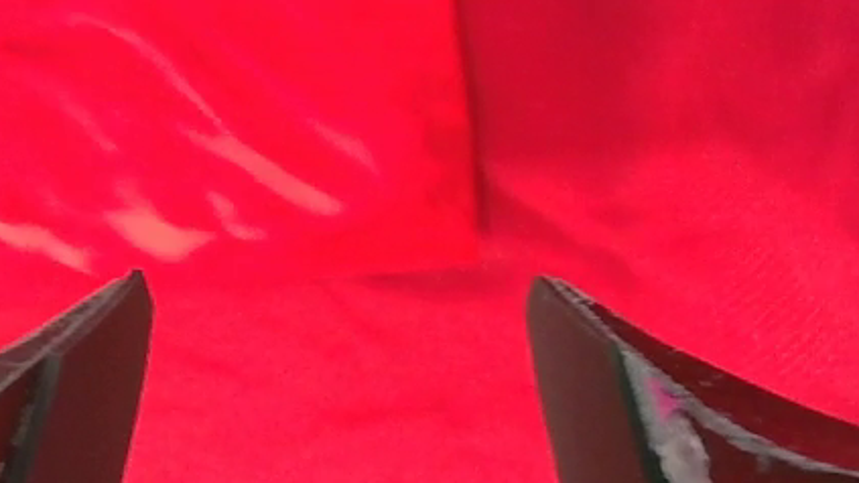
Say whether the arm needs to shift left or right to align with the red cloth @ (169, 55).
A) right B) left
B
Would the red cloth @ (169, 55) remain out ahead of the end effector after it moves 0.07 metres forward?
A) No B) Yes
B
